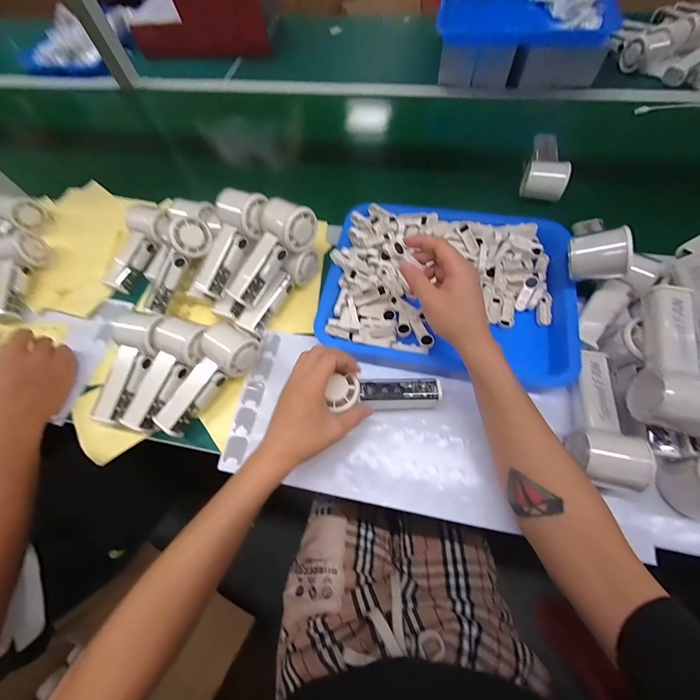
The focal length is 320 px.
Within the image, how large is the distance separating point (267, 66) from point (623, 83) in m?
0.890

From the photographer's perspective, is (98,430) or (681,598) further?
(681,598)

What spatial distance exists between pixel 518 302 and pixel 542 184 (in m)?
0.224

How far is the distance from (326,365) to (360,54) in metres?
1.086

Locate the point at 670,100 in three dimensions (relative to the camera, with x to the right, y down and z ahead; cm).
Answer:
(65.3, -50.9, 64.2)

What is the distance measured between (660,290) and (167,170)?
1268 millimetres

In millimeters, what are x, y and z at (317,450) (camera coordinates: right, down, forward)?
(-31, 97, 307)

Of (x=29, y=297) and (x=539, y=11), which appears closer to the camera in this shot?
(x=29, y=297)

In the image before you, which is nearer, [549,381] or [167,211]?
[549,381]

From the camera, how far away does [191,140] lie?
1.480 m

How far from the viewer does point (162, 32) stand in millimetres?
834

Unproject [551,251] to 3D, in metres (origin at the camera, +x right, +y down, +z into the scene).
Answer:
(0.297, -0.145, 0.463)

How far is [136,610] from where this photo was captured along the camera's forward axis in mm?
233

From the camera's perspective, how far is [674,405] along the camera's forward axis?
292 mm

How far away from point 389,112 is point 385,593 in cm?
96.2

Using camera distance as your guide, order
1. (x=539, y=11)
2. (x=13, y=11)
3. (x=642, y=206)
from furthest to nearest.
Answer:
(x=13, y=11) → (x=642, y=206) → (x=539, y=11)

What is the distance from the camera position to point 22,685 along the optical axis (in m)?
0.612

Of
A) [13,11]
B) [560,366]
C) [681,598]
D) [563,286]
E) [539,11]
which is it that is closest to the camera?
[560,366]

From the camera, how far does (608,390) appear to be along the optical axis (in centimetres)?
35.6

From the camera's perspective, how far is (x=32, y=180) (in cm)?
94.1

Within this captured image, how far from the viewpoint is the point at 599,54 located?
615mm

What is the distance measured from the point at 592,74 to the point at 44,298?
1.100m

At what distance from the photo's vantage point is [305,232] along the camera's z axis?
43.0cm
